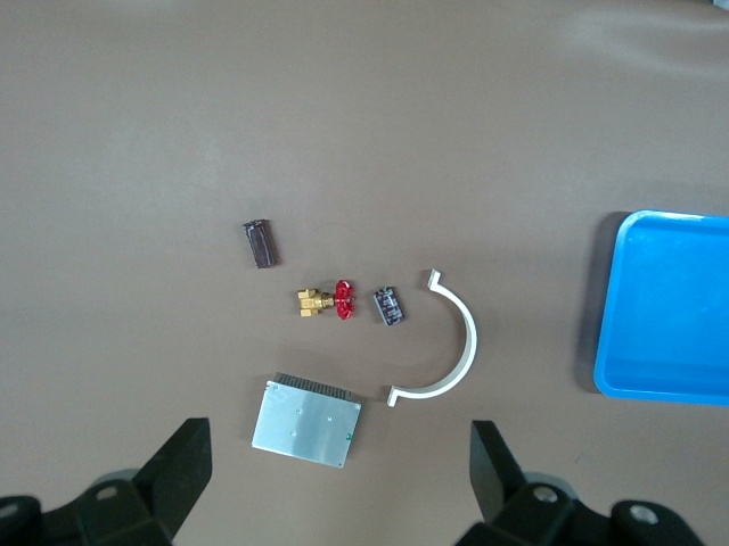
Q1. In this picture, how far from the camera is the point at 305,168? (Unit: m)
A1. About 0.588 metres.

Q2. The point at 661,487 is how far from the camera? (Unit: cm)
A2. About 67.2 centimetres.

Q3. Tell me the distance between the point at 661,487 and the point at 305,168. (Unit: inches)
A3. About 28.1 inches.

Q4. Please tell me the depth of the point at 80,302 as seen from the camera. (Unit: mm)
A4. About 600 millimetres.

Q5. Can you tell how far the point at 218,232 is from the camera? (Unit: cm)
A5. About 59.5 centimetres.

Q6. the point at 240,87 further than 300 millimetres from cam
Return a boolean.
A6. True

